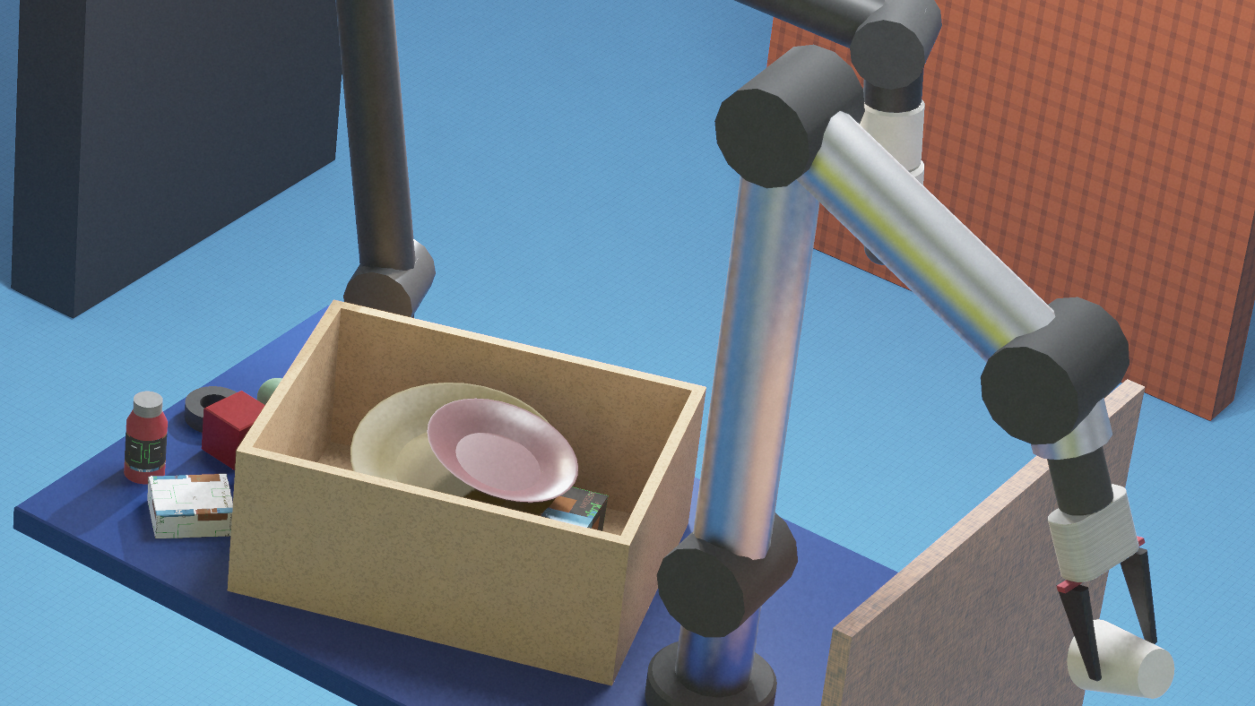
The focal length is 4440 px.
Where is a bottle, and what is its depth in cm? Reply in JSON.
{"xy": [145, 438], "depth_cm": 453.3}
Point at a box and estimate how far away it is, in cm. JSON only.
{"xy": [190, 505], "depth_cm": 448.8}
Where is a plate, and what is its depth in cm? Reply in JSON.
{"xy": [502, 450], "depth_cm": 445.4}
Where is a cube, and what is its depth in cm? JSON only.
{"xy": [229, 426], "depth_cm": 457.8}
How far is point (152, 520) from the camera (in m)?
4.500
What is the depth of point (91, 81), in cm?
584.1
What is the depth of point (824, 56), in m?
3.990
